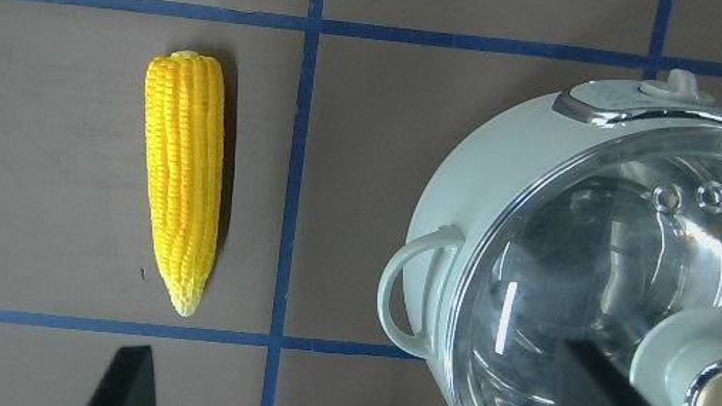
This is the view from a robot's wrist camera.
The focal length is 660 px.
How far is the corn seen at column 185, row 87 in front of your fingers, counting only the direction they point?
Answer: 26.2 cm.
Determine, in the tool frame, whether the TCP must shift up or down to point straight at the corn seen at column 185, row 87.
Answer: Up.
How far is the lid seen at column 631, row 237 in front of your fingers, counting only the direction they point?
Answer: 27.3 cm.
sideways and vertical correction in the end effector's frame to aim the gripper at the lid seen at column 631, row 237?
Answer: 20.9 cm to the right and 4.8 cm down.
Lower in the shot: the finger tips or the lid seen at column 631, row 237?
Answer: The finger tips.
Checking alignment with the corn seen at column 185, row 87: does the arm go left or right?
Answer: Left.
